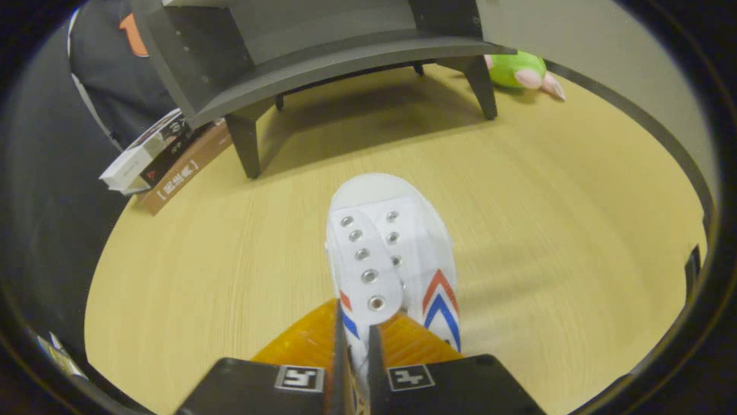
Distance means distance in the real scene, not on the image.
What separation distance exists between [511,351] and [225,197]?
1.138 feet

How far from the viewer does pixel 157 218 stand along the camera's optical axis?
0.292 m

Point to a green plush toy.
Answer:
(520, 70)

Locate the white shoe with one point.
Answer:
(391, 253)

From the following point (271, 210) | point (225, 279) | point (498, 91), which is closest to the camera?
point (225, 279)

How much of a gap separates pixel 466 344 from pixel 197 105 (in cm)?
34.6

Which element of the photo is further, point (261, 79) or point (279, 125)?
point (279, 125)

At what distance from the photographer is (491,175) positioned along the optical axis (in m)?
0.215

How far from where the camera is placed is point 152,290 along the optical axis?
0.181 metres

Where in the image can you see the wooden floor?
[579, 230]

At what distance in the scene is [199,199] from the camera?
0.973 ft

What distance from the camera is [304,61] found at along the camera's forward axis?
0.791 ft

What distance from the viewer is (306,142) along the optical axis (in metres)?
0.329

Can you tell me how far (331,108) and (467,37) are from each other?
26.9 cm

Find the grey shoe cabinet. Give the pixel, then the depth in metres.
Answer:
(311,24), 0.342 metres

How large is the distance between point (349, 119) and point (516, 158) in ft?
0.804

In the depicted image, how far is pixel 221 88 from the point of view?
250mm

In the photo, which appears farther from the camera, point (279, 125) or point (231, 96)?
point (279, 125)

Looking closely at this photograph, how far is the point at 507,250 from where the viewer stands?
157mm

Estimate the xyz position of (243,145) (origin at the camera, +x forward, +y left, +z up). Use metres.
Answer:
(0.270, 0.155, 0.088)

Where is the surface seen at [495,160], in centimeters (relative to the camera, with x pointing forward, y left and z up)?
(22.8, -13.3, 5.5)
